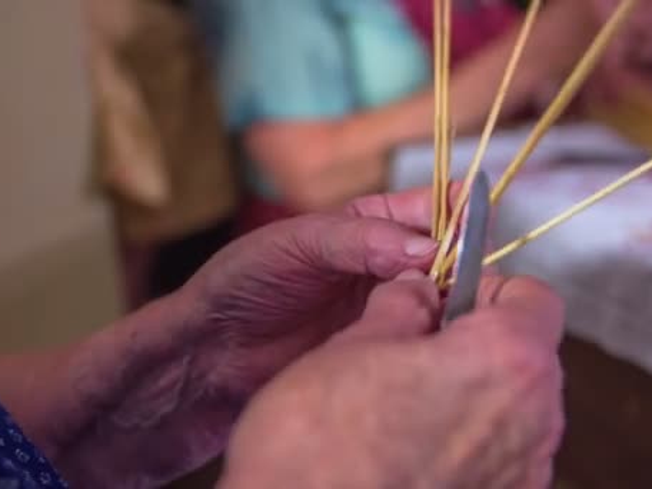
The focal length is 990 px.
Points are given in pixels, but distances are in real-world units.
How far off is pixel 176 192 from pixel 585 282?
0.80 m

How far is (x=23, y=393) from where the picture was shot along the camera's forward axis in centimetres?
58

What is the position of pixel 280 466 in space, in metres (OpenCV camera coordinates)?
(-0.02, 0.08, 0.34)

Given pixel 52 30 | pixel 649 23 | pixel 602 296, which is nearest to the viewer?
pixel 602 296

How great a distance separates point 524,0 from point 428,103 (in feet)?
0.57

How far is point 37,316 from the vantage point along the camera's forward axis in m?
1.23

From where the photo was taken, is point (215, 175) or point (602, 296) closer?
point (602, 296)

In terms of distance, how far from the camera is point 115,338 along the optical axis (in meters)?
0.56

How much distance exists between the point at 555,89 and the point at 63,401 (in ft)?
1.81

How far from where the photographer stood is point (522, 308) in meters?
0.37

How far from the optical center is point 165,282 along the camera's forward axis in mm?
1293

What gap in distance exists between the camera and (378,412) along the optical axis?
337mm

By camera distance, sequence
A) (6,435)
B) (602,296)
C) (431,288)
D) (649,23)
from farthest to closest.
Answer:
(649,23) → (602,296) → (6,435) → (431,288)

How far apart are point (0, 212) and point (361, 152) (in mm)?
441

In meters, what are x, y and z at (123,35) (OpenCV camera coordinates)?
(-0.25, -0.26, 1.25)

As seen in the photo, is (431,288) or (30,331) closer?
(431,288)

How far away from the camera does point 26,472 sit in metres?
0.48

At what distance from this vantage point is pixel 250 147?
109cm

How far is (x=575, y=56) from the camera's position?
0.92 m

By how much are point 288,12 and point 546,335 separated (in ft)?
2.37

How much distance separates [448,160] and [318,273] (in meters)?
0.08

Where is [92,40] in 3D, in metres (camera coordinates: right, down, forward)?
(-0.28, -0.25, 1.21)
